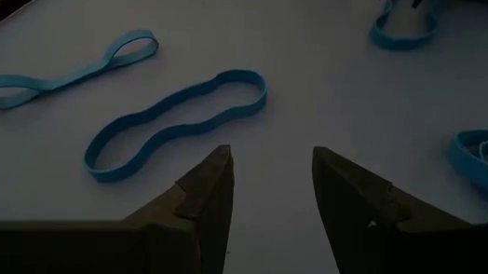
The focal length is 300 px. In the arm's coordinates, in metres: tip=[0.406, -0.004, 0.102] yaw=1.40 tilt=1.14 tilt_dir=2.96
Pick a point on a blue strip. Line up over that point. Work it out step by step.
Blue strip: at (234, 75)
Where the gripper would land: (263, 259)
Gap right in the image ≈ -0.022 m
Gap up in the image ≈ 0.153 m
Image right, in the arm's axes = (cos(yaw), sin(yaw)) = (cos(1.40), sin(1.40)) = (0.170, 0.985)
Image up, in the arm's axes = (-sin(yaw), cos(yaw)) = (-0.985, 0.170)
Move = gap right × image right + gap up × image up = -0.022 × (0.170, 0.985) + 0.153 × (-0.985, 0.170) = (-0.154, 0.004) m
Target = tip + move = (0.406, -0.004) + (-0.154, 0.004) = (0.252, 0.000) m
Distance to move = √((-0.154)² + 0.004²) = 0.154 m
Lined up before the move (within 0.02 m)? 0.154 ≥ 0.02, so no
